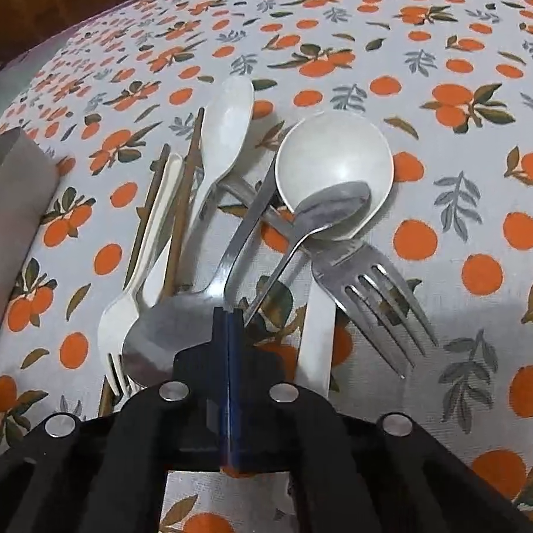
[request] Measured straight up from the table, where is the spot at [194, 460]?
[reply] 2.5 in
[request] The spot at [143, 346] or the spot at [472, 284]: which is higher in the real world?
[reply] the spot at [143, 346]
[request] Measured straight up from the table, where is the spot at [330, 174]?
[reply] 0.6 in
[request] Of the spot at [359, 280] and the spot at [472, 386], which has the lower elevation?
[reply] the spot at [472, 386]
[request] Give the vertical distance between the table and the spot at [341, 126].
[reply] 1.0 in
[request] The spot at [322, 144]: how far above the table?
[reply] 0.9 in
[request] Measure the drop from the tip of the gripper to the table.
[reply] 0.8 in
